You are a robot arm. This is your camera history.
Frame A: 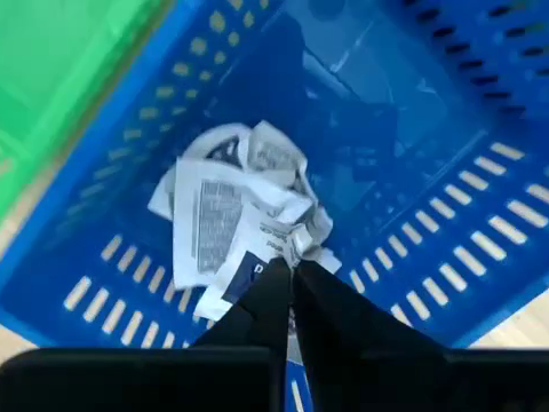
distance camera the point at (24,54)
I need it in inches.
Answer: 4.8 inches
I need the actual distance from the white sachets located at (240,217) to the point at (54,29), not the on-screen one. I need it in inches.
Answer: 3.5 inches
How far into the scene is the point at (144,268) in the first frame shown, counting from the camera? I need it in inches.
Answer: 5.6 inches
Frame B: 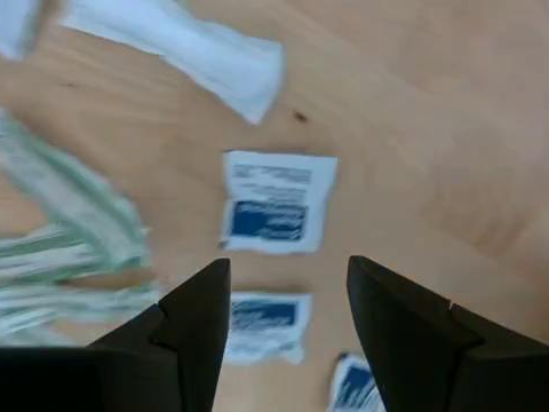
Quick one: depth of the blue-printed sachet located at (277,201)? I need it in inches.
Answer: 6.9 inches
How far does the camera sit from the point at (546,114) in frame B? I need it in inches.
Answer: 6.6 inches
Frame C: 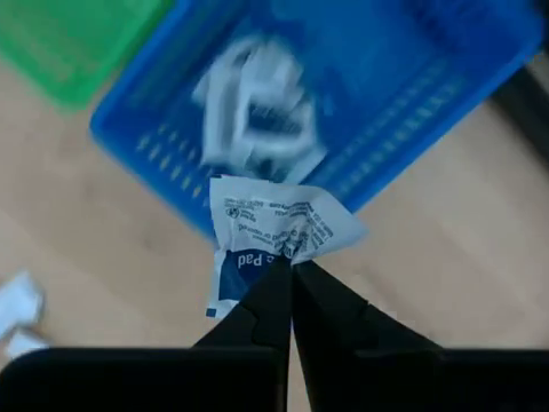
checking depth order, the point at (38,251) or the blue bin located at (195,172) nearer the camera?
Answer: the blue bin located at (195,172)
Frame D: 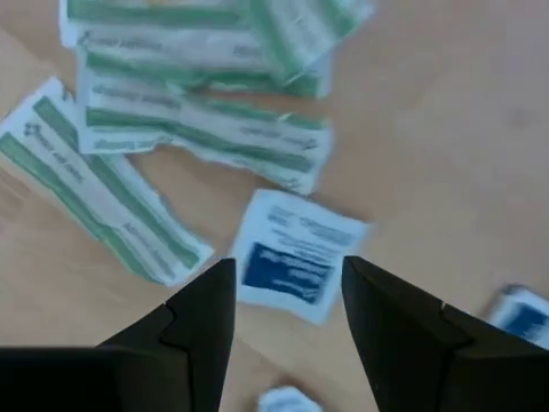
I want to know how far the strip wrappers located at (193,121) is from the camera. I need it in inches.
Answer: 5.1 inches
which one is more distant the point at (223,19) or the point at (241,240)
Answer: the point at (241,240)
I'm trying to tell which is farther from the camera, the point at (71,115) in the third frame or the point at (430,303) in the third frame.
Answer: the point at (430,303) in the third frame
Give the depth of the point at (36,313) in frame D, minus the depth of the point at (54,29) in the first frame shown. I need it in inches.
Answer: 1.5 inches
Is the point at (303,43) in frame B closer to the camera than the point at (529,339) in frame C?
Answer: yes
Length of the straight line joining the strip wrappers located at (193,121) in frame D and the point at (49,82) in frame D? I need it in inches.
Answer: 2.1 inches
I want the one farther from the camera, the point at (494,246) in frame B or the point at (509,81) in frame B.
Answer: the point at (494,246) in frame B
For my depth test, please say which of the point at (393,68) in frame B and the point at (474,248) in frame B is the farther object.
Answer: the point at (474,248) in frame B
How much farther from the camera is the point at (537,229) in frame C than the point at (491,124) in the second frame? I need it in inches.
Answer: 2.7 inches
